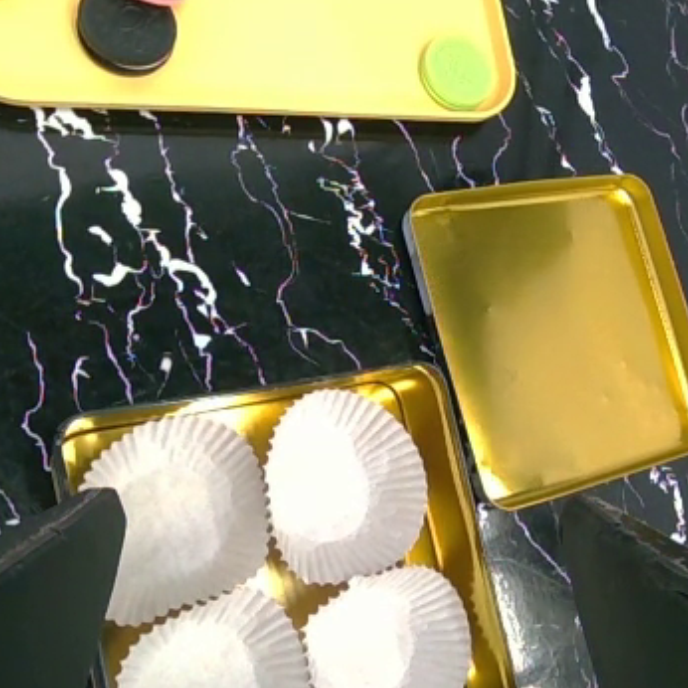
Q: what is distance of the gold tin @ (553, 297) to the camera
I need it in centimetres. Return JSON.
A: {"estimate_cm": 45.2}
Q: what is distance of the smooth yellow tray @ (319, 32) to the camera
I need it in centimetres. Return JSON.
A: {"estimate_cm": 42.2}
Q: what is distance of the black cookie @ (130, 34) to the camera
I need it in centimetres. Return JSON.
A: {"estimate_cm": 37.1}
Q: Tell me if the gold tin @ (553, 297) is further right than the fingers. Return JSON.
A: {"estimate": true}
